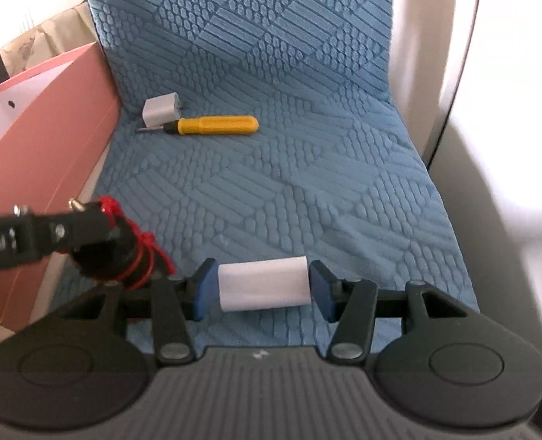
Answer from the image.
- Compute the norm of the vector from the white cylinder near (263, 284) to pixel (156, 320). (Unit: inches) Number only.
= 2.9
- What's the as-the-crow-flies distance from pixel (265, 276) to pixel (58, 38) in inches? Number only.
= 30.9
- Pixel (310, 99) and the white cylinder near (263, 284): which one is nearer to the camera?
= white cylinder near (263, 284)
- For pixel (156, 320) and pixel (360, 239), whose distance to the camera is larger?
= pixel (360, 239)
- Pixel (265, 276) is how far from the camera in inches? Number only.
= 5.4
